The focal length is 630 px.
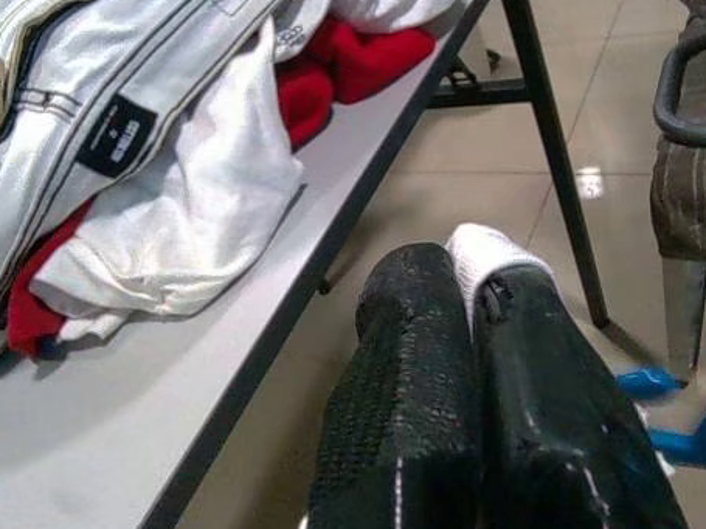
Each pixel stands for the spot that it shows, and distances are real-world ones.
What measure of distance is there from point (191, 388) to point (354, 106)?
8.23 inches

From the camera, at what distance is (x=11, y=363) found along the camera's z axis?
356 millimetres

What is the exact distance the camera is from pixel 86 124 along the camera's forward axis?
0.310 meters

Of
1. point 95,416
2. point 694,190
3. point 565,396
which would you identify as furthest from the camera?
point 694,190

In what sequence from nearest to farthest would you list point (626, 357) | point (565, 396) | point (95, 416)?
point (565, 396), point (95, 416), point (626, 357)

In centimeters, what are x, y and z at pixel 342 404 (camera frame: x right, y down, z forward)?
(-0.1, 1.5, 7.0)

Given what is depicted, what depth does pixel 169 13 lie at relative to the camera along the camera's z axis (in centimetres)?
33.2

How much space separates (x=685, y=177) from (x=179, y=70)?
0.547 meters

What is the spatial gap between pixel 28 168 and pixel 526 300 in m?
0.291

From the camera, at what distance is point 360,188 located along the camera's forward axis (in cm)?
34.9

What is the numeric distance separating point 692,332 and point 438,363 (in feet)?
2.884

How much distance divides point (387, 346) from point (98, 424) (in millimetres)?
260

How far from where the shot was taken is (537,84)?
2.434ft

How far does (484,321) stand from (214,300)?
0.857 ft

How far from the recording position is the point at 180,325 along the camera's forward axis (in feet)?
1.044

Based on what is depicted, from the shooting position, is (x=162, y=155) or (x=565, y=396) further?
(x=162, y=155)

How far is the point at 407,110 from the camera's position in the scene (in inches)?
15.09

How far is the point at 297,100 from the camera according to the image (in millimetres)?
373

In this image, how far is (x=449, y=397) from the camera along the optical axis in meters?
0.063

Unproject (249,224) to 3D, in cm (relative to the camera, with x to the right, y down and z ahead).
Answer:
(-5.2, -2.0, 32.5)

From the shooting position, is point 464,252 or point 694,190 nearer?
point 464,252

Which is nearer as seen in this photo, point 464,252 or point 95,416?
point 464,252

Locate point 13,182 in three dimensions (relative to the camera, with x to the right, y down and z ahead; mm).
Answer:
(-156, -38, 303)
